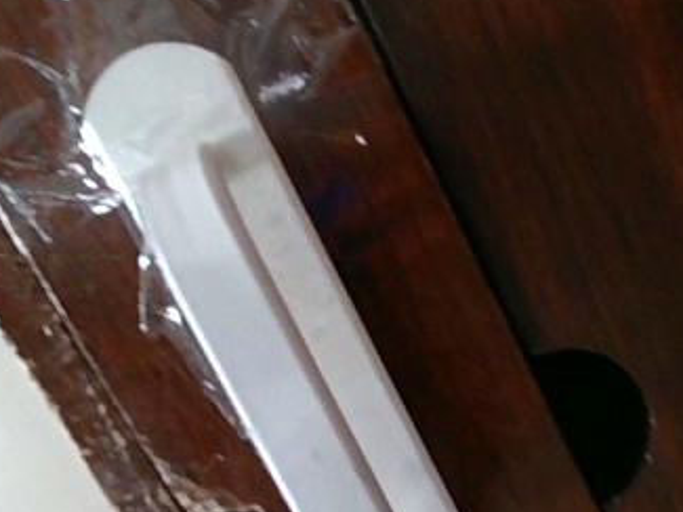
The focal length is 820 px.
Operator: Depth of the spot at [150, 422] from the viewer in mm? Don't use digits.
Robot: One hundred eighty-one millimetres
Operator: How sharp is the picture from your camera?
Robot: Slightly blurry and grainy
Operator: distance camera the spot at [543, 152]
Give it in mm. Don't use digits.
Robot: One hundred eighty-one millimetres
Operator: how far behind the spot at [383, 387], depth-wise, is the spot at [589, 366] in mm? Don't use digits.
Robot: Twenty-six millimetres
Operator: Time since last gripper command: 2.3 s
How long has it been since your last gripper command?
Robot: It has been 2.3 s since my last gripper command.
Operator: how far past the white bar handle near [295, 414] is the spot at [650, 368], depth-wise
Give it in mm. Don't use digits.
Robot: Thirty-four millimetres
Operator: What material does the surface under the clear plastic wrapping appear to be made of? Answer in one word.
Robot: Wood
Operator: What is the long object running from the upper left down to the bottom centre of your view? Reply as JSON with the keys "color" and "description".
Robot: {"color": "white", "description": "long bar with a rounded end and a recessed groove, in clear plastic wrapping"}
